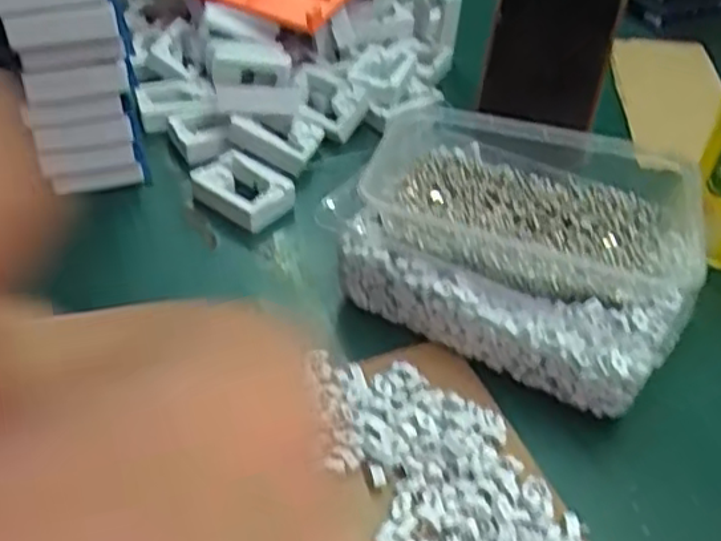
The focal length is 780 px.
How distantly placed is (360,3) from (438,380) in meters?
0.359

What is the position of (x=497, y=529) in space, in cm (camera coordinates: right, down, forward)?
(5.7, 10.8, 32.4)

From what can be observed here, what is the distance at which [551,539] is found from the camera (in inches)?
12.78

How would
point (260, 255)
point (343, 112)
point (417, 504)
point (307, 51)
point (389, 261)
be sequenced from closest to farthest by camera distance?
point (417, 504)
point (389, 261)
point (260, 255)
point (343, 112)
point (307, 51)

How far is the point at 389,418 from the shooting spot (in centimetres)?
36.4

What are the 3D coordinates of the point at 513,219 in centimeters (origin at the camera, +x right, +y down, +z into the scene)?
(8.3, -2.8, 42.6)

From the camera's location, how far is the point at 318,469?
1.180 feet

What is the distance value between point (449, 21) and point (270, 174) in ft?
0.724

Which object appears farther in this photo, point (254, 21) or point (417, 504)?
point (254, 21)

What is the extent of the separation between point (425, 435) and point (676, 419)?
12.2cm

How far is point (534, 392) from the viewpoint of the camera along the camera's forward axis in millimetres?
391

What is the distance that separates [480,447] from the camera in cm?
35.7

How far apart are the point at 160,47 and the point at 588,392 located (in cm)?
45.5

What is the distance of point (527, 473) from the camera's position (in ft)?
1.147

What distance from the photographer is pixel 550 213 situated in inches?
16.74

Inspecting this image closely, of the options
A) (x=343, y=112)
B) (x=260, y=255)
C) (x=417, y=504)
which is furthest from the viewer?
(x=343, y=112)

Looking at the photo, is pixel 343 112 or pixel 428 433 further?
pixel 343 112

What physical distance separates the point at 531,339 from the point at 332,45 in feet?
1.116

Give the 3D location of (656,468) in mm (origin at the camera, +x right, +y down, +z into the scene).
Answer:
(136, 91, 360)

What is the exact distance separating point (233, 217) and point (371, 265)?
0.121 m

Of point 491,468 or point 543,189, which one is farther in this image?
point 543,189

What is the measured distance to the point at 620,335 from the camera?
369 mm

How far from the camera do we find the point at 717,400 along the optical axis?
0.381m
